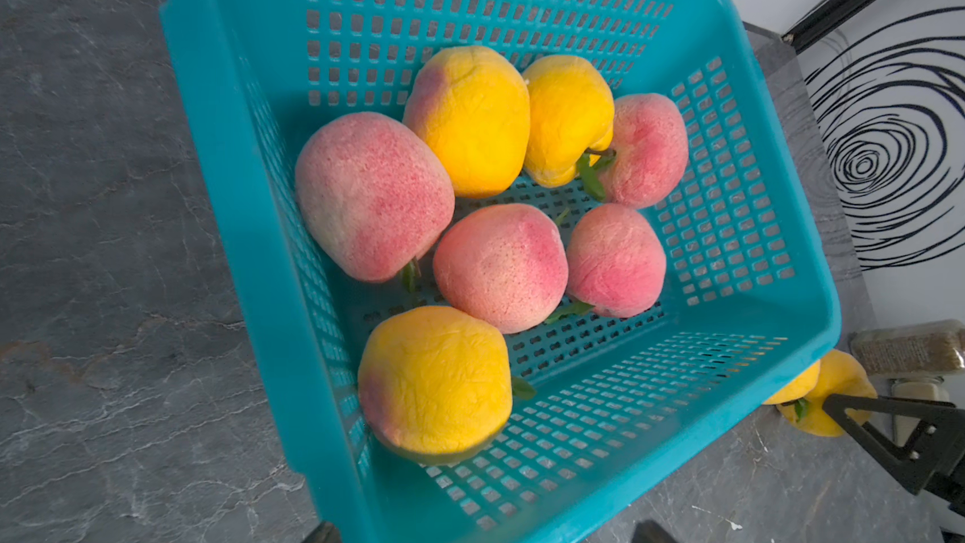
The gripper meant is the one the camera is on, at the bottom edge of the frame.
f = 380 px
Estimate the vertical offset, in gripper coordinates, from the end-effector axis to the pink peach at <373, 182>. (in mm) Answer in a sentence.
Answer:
In the tool frame, the vertical correction needed to align with the pink peach at <373, 182> is 64 millimeters up.
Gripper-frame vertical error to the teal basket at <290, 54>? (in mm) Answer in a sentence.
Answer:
The gripper's vertical error to the teal basket at <290, 54>, expressed in its own frame, is 113 millimeters up.
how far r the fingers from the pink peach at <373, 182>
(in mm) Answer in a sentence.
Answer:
From the fingertips, the distance to the pink peach at <373, 182> comes to 134 millimeters.
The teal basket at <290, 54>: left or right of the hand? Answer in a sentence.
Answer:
In this image, the teal basket at <290, 54> sits on the gripper's left.
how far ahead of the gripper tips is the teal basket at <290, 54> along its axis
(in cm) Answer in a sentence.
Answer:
The forward distance from the fingertips along the gripper's axis to the teal basket at <290, 54> is 16.0 centimeters.
